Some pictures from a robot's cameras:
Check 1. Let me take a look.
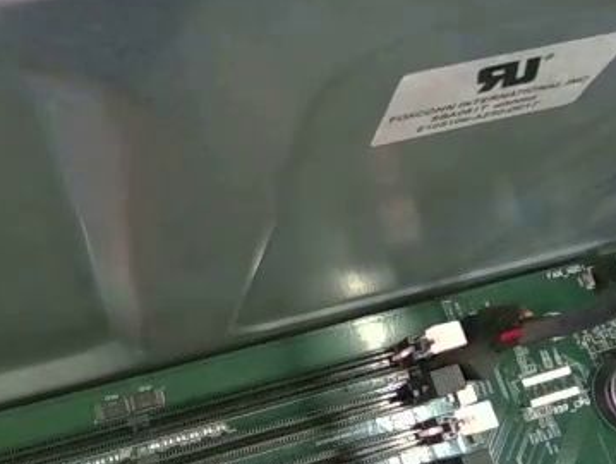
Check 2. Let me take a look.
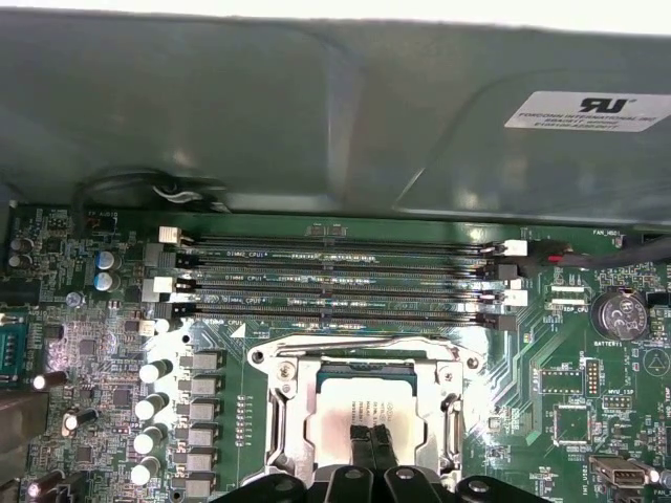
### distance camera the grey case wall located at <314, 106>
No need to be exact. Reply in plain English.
About 3 inches.

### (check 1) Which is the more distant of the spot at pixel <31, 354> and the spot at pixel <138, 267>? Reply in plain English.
Farther: the spot at pixel <31, 354>

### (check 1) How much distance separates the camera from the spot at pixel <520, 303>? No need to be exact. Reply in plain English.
That's 8 inches.

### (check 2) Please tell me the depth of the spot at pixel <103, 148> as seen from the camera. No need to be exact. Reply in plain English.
Depth: 5 inches.

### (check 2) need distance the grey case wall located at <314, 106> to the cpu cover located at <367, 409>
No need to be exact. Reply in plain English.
Straight line: 5 inches.

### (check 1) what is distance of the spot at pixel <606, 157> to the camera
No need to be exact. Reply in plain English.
5 inches, roughly.

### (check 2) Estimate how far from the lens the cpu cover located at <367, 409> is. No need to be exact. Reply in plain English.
Looks like 7 inches.

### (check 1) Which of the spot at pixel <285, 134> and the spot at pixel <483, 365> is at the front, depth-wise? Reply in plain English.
The spot at pixel <285, 134> sits closer.

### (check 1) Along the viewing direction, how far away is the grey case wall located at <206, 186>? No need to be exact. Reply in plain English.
Close to 3 inches.

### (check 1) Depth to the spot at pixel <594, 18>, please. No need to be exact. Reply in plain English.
It's roughly 3 inches from the lens.

